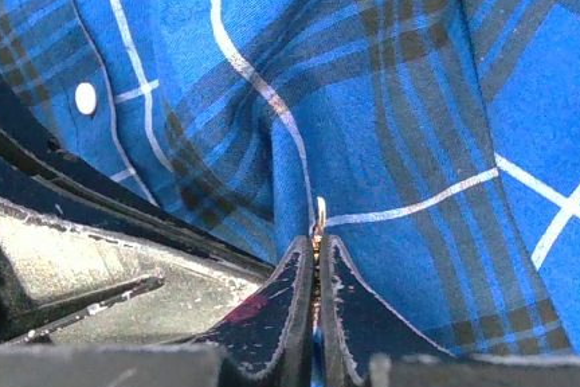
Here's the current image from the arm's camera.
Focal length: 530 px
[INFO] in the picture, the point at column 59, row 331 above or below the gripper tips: below
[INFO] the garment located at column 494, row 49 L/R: right
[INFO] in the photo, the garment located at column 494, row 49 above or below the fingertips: above
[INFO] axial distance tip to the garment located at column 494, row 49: 43 millimetres
